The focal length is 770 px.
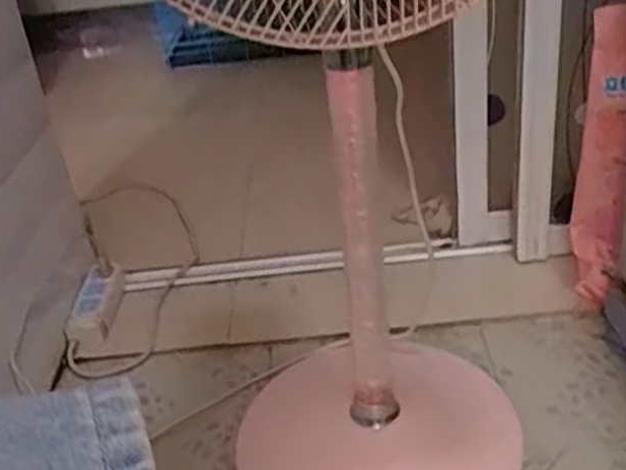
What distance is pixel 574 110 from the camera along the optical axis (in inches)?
43.56

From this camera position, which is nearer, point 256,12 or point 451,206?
point 256,12

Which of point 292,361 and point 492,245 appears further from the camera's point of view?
point 492,245

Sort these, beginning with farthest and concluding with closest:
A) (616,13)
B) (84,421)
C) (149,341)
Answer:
1. (149,341)
2. (616,13)
3. (84,421)

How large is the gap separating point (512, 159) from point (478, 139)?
6.2cm

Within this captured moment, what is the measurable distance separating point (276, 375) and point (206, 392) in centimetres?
9.5

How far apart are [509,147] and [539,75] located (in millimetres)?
131

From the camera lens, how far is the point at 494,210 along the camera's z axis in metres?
1.249

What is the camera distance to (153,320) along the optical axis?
3.803 feet

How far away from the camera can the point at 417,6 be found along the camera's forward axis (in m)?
0.504

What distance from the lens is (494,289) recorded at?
1.224 metres

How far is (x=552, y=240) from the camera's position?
3.941 feet

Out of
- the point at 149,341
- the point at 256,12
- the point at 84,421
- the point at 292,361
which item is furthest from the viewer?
the point at 149,341

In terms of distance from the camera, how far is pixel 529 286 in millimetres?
1224

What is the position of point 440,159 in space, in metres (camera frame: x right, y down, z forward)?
(0.210, -0.123, 1.250)

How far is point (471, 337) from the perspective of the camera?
42.35 inches

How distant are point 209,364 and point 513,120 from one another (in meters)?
0.566

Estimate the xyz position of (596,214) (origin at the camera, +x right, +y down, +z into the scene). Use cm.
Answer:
(38.9, -2.8, 103.7)

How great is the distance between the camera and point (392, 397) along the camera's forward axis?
0.851 m

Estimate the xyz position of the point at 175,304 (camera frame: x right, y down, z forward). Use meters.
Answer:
(-0.209, 0.105, 1.172)

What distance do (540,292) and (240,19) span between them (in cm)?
87.0

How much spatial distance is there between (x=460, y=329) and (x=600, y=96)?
1.226 ft
